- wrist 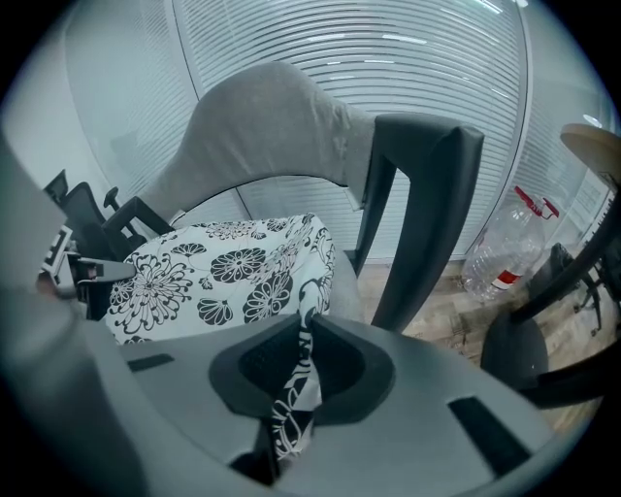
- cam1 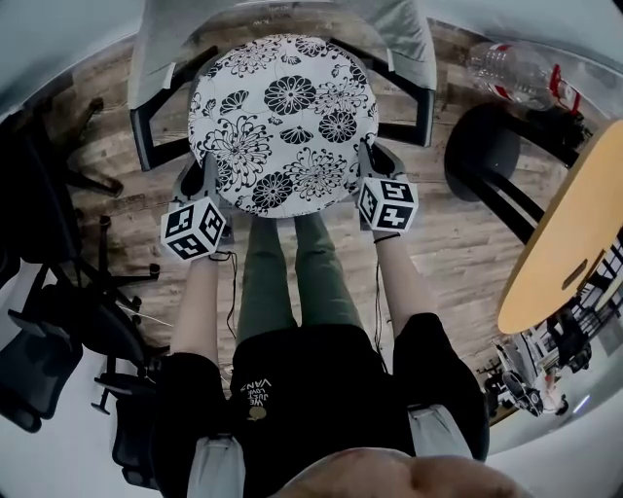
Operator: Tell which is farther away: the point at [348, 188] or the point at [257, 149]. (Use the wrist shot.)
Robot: point at [257, 149]
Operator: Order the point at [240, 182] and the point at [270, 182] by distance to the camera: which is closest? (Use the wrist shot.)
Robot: point at [240, 182]
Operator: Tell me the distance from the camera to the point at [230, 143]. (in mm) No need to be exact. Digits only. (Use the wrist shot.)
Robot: 272
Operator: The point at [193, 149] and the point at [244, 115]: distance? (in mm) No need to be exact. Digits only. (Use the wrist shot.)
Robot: 145
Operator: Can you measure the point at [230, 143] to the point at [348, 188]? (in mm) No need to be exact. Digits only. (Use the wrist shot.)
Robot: 287
